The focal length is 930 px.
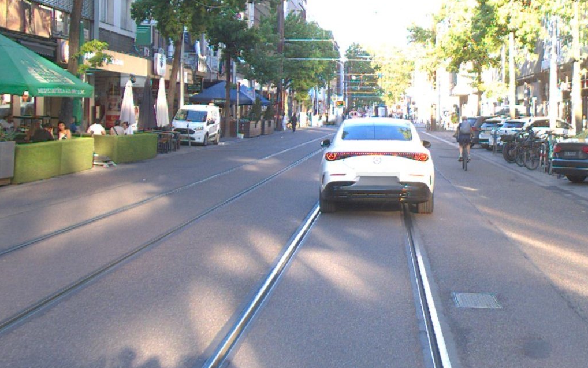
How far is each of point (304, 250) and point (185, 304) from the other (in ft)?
10.5

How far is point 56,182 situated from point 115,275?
13.5m

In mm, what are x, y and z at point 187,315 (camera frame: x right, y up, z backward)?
(-816, -961, -7446)

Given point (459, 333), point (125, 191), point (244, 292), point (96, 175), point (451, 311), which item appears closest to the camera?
point (459, 333)

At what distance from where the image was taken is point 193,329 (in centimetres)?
692

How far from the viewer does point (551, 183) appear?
2374cm

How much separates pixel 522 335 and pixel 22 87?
17412 mm

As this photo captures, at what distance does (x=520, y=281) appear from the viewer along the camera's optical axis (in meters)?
8.87

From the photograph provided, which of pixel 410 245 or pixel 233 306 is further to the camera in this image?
pixel 410 245

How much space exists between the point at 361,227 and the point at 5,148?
1066cm

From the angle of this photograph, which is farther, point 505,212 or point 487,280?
point 505,212

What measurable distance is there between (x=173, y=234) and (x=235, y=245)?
1263mm

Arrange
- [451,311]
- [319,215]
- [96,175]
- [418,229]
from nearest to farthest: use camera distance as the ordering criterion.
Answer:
[451,311] < [418,229] < [319,215] < [96,175]

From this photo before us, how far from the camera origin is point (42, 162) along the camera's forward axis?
75.5ft

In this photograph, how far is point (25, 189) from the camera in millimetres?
20655

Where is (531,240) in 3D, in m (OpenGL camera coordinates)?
(3.04, -0.70, -11.78)

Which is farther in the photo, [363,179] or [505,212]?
[505,212]

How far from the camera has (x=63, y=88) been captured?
23740mm

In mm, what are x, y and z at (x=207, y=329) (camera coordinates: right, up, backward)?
(-611, -991, -6917)

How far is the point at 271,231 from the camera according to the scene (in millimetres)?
12560

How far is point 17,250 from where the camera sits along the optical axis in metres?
11.0

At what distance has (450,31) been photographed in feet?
179

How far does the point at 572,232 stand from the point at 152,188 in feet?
33.1
